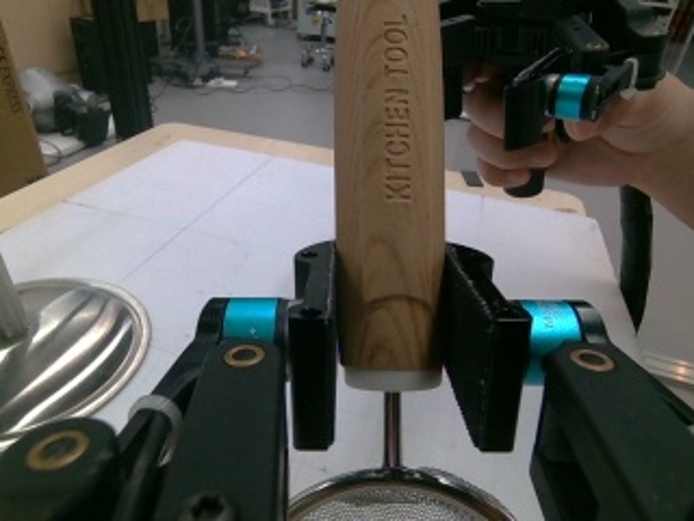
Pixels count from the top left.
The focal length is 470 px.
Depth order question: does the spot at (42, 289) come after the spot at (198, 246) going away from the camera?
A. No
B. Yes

A.

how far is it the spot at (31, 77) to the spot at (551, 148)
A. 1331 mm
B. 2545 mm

B.

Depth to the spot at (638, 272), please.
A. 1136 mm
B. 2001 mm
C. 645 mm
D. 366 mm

D.

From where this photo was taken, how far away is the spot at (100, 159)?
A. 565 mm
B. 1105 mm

A.

